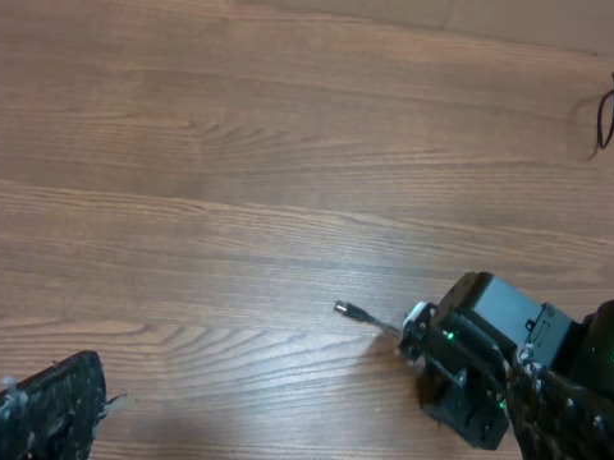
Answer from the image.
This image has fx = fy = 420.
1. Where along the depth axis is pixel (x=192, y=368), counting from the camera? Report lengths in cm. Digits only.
46
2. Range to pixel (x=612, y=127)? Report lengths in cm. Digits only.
69
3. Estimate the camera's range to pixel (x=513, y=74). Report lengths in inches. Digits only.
28
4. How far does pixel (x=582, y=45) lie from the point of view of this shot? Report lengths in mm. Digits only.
751
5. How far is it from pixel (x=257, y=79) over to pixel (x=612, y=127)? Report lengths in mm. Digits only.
598
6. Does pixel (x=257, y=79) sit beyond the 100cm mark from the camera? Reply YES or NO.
NO.
